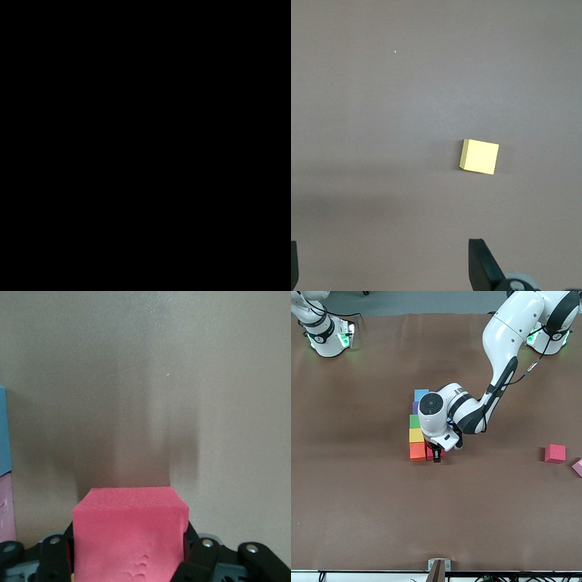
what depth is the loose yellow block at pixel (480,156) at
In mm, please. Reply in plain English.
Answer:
Measured from the camera, the loose yellow block at pixel (480,156) is 597 mm away.
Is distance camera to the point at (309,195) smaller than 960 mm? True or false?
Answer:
true
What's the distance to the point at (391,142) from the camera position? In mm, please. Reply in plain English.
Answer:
The camera sees the point at (391,142) at a depth of 640 mm.
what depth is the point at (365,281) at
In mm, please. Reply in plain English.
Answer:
The camera sees the point at (365,281) at a depth of 649 mm.
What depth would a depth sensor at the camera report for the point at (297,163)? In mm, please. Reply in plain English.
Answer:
The camera sees the point at (297,163) at a depth of 625 mm.
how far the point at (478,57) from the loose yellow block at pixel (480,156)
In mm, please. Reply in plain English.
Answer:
A string stretched from the point at (478,57) to the loose yellow block at pixel (480,156) would measure 220 mm.
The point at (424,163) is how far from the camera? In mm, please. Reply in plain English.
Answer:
Measured from the camera, the point at (424,163) is 648 mm away.
